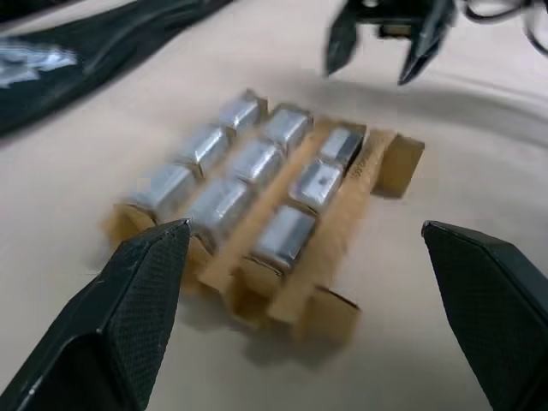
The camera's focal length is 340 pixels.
the point at [399, 24] observed depth: 0.280 m.
the point at [432, 223] camera range: 0.098 m.
depth at the point at [169, 166]: 0.226 m.
camera depth of the point at [475, 271]: 0.076 m.
distance from camera to the point at [135, 328]: 0.066 m.
the point at [92, 67]-the point at [279, 363] closer to camera: The point at [279, 363].
the point at [92, 67] / the point at [399, 24] distance: 0.349 m.
